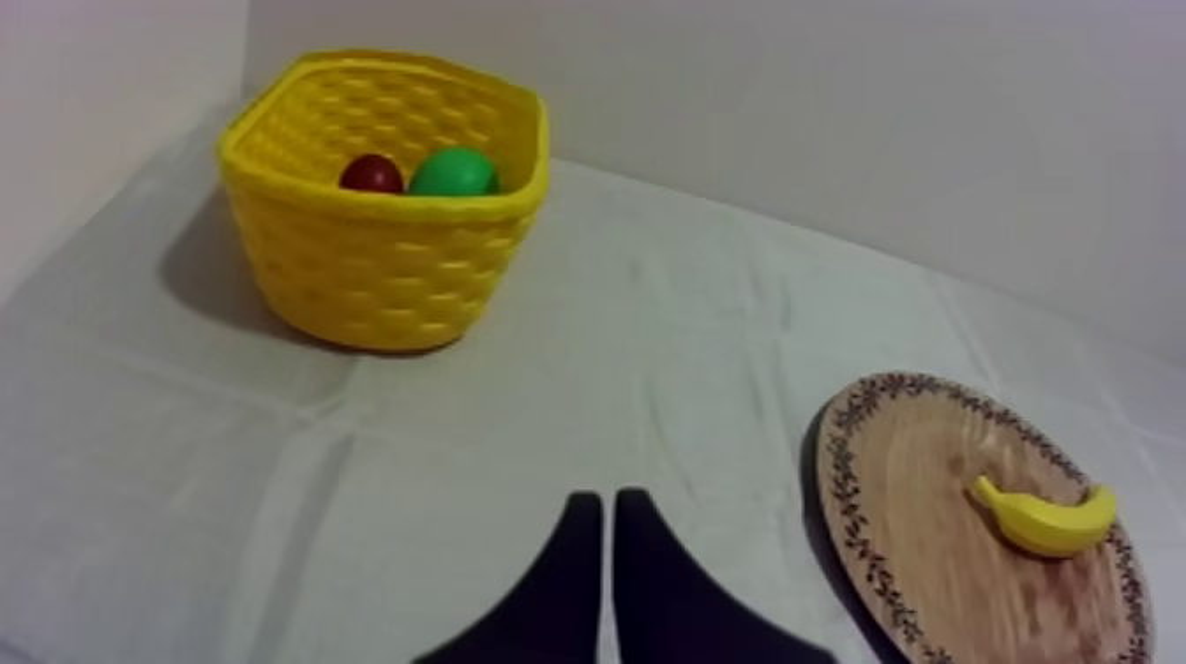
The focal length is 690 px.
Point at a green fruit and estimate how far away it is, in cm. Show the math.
Location: (454, 173)
Edges: (417, 171), (495, 171)
Size in pixels = 495 - 417 = 78 px
Real size ≈ 5.2 cm
Depth = focal length * real size / size in pixels = 690 * 5.2 / 78 = 46.0 cm
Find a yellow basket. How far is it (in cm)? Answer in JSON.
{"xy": [376, 264], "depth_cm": 32.6}
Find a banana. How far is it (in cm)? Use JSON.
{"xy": [1052, 528], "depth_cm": 35.5}
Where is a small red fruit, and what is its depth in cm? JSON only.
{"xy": [373, 173], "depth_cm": 40.7}
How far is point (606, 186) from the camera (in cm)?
62.7
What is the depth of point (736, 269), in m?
0.562
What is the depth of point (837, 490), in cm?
36.3
